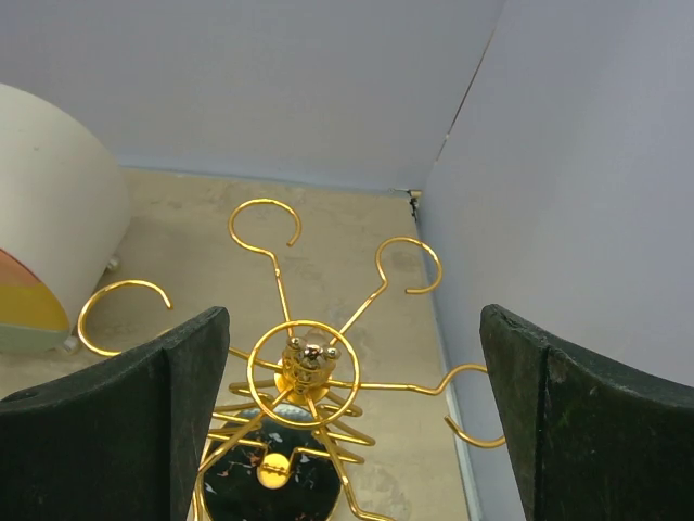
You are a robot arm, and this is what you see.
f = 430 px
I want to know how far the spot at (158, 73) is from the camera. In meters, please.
It's roughly 0.605 meters from the lens.
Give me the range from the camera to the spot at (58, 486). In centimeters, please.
Roughly 6.6 centimeters from the viewpoint.
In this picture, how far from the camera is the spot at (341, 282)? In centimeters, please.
Roughly 65.3 centimeters from the viewpoint.
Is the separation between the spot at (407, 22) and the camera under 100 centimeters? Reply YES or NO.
YES
